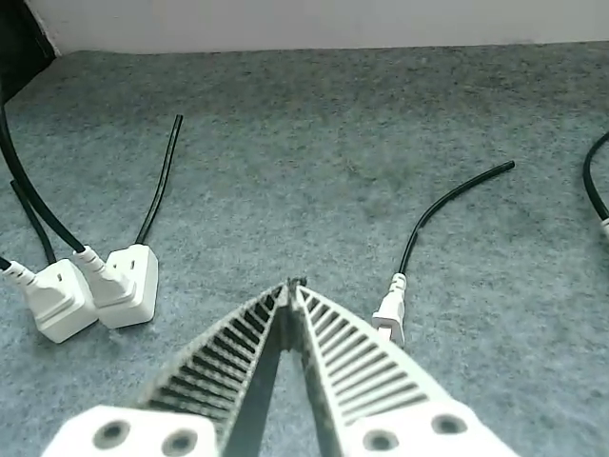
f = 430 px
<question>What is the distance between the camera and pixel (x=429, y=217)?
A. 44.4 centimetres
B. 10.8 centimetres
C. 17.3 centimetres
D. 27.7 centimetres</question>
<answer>D. 27.7 centimetres</answer>
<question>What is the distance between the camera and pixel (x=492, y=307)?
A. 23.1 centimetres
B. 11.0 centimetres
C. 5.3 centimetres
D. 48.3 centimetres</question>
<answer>A. 23.1 centimetres</answer>
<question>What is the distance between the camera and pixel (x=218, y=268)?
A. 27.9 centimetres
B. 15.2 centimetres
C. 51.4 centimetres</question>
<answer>A. 27.9 centimetres</answer>
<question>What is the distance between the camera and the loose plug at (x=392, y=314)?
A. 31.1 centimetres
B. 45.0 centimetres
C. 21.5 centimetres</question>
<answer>C. 21.5 centimetres</answer>
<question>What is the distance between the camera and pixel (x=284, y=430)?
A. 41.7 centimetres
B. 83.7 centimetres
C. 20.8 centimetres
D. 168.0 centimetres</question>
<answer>C. 20.8 centimetres</answer>
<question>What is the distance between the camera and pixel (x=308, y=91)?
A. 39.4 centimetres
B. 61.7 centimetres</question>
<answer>A. 39.4 centimetres</answer>
